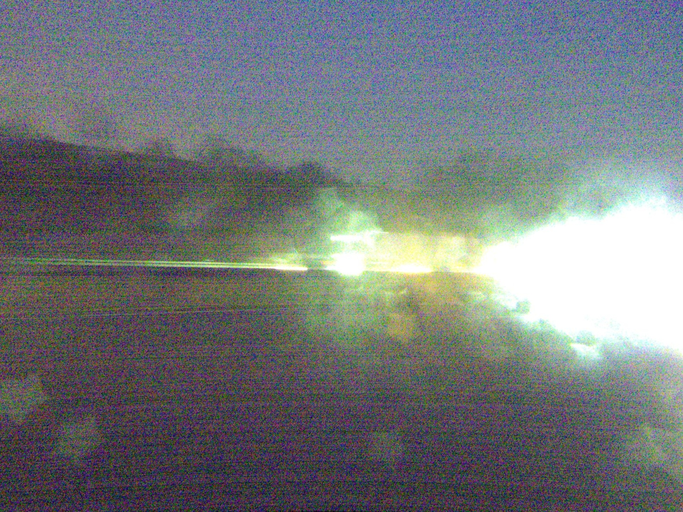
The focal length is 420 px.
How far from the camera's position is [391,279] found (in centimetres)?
1741

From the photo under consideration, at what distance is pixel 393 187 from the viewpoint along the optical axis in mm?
62208

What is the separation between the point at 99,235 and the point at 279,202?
16.9 metres

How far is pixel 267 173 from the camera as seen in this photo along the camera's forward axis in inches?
2032

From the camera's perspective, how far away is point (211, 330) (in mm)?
8348

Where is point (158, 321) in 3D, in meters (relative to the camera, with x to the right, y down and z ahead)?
(-4.17, 1.42, 9.44)

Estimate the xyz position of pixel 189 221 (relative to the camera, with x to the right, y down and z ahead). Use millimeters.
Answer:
(-14563, -3154, 39853)

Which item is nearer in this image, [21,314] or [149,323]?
[149,323]

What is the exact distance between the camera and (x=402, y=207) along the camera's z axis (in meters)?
53.8

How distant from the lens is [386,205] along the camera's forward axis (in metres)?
57.2

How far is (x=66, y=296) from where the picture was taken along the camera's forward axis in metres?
11.3

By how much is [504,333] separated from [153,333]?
715cm

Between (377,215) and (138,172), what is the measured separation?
26821mm

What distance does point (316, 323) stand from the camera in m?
9.57

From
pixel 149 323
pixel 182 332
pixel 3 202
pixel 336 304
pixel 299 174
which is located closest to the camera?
pixel 182 332

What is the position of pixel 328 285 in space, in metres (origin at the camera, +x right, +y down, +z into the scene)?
(-0.49, 1.07, 15.72)

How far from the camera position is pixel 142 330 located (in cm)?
815

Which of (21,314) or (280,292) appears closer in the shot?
(21,314)

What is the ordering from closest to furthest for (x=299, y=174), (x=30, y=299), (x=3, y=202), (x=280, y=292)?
(x=30, y=299)
(x=280, y=292)
(x=3, y=202)
(x=299, y=174)

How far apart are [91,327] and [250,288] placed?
240 inches

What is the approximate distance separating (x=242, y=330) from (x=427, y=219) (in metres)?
54.8

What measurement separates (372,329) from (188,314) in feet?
16.0

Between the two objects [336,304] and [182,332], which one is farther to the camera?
[336,304]
